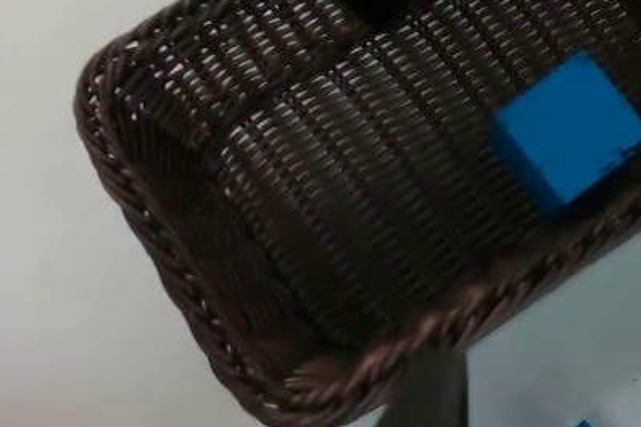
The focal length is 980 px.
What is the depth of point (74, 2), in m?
0.537
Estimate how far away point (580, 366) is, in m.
0.441
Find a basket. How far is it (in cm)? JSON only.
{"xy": [295, 160], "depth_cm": 48.1}
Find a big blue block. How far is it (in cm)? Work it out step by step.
Location: (567, 132)
Edges: (513, 174), (619, 92)
Size in the image = sqrt((619 - 513)^2 + (174 - 92)^2) = 134 px
Actual size ≈ 6.3 cm
Depth = focal length * actual size / size in the image = 980 * 6.3 / 134 = 46.1 cm
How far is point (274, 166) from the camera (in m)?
0.480
